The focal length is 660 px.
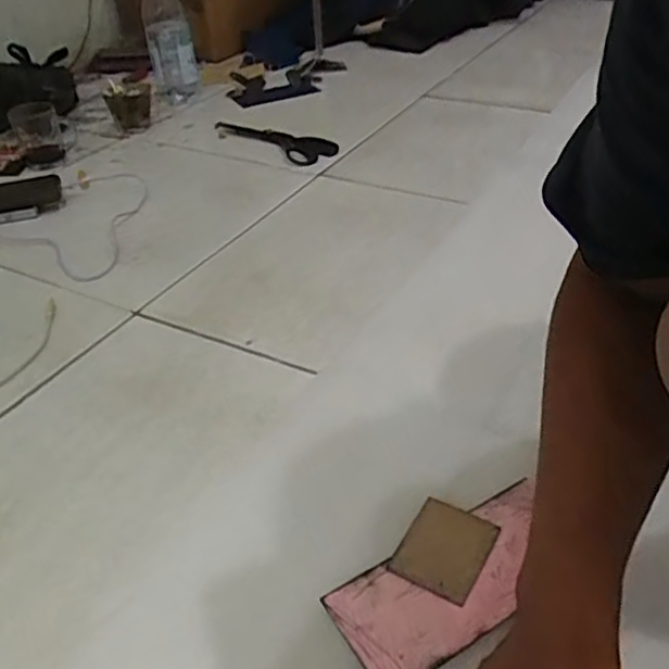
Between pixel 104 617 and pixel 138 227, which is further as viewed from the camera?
pixel 138 227

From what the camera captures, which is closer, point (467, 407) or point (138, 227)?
point (467, 407)

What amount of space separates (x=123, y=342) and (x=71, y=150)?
0.522 m

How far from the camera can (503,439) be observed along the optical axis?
1.763 feet

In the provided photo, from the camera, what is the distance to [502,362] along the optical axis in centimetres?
61.0

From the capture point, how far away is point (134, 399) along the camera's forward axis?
600 mm

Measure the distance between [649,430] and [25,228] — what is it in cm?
77.9

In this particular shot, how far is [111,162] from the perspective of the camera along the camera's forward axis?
3.370ft

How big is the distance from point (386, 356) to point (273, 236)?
0.984 feet

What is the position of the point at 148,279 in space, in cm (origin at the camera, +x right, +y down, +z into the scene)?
(-21.7, -6.4, 76.4)

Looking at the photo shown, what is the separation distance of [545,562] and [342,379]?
0.289 meters

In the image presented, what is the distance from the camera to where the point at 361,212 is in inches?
35.79

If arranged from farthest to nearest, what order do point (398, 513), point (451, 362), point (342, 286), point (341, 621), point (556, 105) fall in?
point (556, 105)
point (342, 286)
point (451, 362)
point (398, 513)
point (341, 621)

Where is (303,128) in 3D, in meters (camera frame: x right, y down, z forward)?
(-0.059, -0.393, 1.254)

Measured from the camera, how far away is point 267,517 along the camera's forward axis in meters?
0.490

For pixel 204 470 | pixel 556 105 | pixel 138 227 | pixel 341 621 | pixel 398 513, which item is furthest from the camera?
pixel 556 105

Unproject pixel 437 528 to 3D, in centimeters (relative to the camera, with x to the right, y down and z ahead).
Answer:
(7.4, 14.0, 47.5)

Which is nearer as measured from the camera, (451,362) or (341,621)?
(341,621)

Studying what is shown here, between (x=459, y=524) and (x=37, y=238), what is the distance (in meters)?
0.643

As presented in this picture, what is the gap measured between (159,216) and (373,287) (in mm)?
319

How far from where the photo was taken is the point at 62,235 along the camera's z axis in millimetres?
838

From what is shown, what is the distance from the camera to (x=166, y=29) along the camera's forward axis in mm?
1182

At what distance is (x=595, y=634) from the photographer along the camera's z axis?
317mm
